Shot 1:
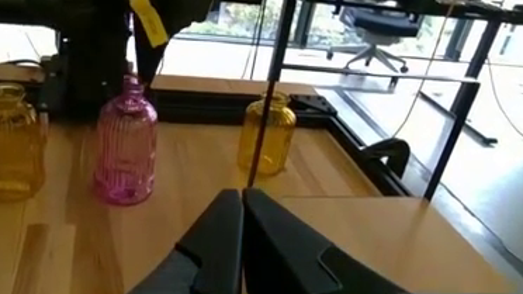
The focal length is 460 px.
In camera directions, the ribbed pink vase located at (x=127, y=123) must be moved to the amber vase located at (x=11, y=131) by 10.7cm left, 0.8cm down and 1.9cm back.
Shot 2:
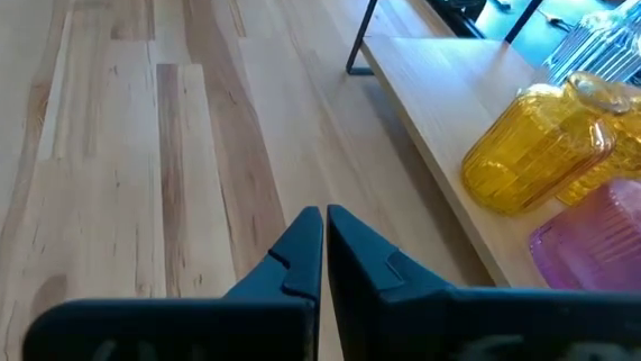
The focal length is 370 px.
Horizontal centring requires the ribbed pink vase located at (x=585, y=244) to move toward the left.
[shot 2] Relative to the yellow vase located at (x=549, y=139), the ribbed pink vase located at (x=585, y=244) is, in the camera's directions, 1.9cm right, 6.2cm down and 0.3cm back.
